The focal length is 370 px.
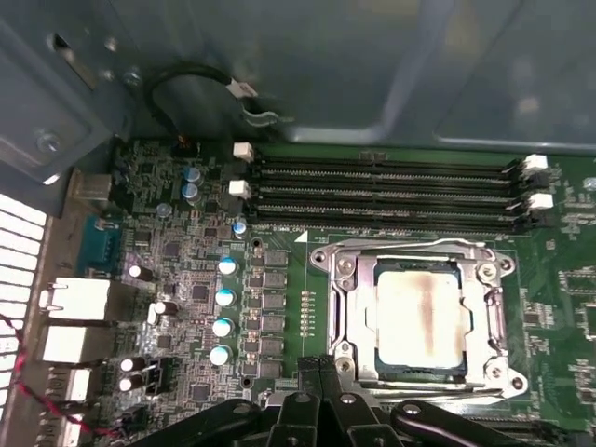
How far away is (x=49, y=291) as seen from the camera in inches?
5.98

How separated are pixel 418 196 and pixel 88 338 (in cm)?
16.8

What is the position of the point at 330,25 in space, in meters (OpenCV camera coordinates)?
(0.012, -0.070, 0.127)

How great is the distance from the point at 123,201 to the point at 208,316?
7.1cm

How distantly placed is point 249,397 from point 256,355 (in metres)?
0.019

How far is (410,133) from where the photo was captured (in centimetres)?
19.2

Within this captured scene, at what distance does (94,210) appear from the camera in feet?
0.597

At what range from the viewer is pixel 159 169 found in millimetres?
199

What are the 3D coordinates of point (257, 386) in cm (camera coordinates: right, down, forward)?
(-1.8, 7.4, 17.0)

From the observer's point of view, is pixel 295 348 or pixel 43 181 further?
pixel 295 348

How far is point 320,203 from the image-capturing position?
0.191 meters

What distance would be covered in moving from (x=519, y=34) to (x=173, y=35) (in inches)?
4.79

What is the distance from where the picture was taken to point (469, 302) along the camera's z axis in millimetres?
174

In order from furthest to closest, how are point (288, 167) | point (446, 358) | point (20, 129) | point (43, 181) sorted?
point (288, 167)
point (446, 358)
point (43, 181)
point (20, 129)

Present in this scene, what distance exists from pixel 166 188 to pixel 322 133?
0.089 m

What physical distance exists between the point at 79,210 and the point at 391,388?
0.546 ft

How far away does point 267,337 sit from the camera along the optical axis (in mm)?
173

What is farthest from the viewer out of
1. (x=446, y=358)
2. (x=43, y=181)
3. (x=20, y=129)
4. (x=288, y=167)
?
(x=288, y=167)

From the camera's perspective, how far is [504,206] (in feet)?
0.621

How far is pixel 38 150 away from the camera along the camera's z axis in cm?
12.8

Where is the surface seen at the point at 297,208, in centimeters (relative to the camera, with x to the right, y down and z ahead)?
(0.1, -1.0, 19.2)

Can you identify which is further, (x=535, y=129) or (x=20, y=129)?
(x=535, y=129)

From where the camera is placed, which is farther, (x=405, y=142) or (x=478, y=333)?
(x=405, y=142)
